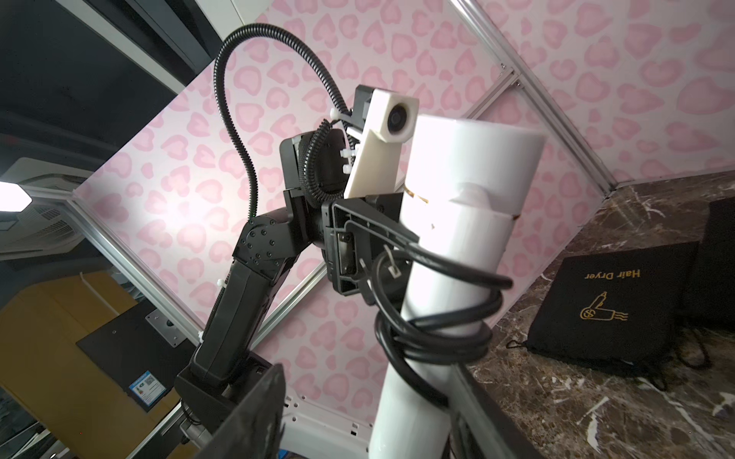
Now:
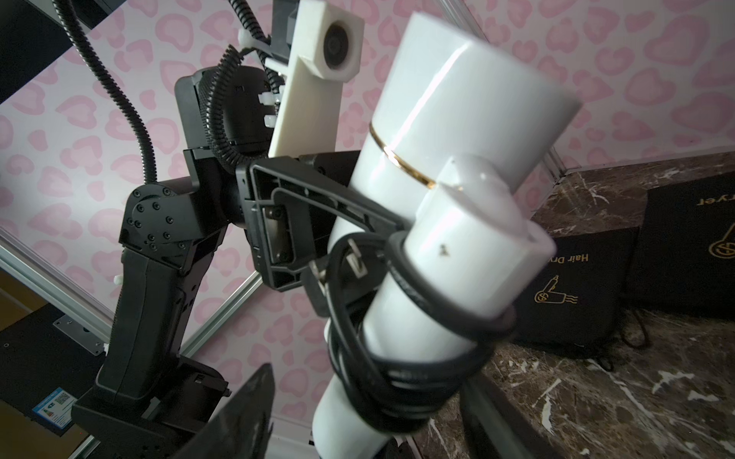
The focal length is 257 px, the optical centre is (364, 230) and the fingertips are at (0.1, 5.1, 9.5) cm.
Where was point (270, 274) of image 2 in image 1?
[339, 282]
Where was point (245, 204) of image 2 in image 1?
[326, 230]
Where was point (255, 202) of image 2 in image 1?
[333, 229]
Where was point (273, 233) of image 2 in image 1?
[343, 252]
